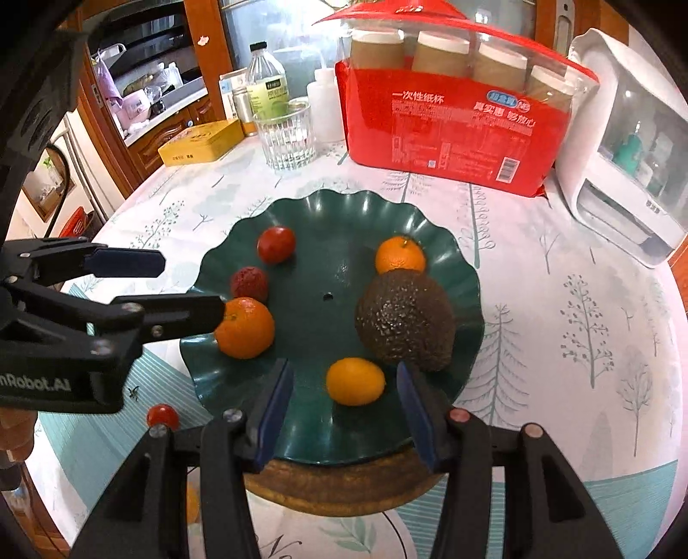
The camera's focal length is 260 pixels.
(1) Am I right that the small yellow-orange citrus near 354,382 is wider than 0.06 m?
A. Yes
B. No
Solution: B
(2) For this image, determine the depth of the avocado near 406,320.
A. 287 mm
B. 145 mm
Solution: B
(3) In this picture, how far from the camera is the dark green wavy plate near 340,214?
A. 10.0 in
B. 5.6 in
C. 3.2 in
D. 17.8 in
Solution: A
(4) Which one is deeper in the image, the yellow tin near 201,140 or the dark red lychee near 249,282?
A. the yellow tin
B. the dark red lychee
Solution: A
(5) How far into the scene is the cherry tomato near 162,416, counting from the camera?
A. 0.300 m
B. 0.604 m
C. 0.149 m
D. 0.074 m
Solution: C
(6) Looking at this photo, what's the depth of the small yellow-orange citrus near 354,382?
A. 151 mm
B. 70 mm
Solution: A
